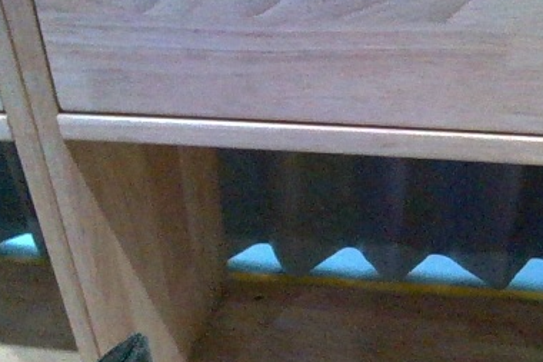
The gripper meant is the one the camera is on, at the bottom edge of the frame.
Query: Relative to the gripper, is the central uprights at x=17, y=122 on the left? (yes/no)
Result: Yes.
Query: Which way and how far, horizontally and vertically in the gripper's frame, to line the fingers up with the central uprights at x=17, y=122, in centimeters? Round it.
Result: Move the gripper 22cm left and 6cm down.
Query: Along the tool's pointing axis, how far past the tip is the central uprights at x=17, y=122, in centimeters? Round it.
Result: Close to 28cm.
